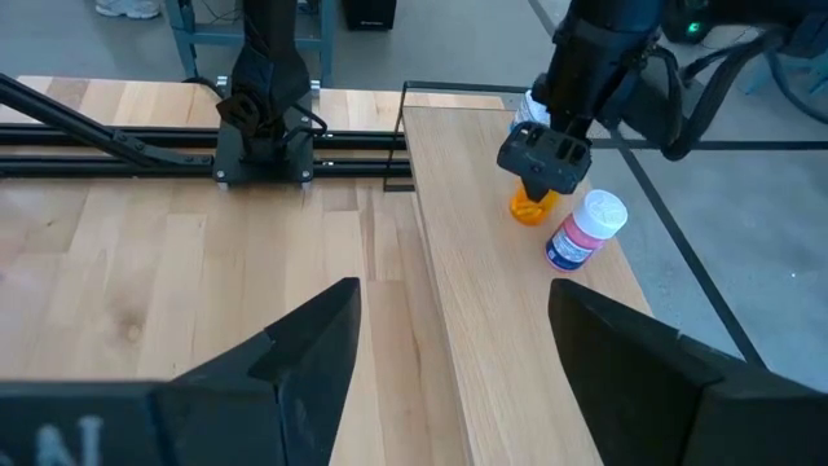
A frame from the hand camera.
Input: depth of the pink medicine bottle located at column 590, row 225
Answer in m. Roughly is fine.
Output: It's about 0.34m away.
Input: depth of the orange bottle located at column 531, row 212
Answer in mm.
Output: Roughly 405mm.
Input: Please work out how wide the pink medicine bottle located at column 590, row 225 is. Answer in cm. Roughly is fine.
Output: I'd estimate 4cm.
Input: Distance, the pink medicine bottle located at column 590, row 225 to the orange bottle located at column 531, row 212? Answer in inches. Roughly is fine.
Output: About 3in, straight-line.
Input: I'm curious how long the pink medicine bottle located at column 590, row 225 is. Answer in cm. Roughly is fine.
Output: It measures roughly 8cm.
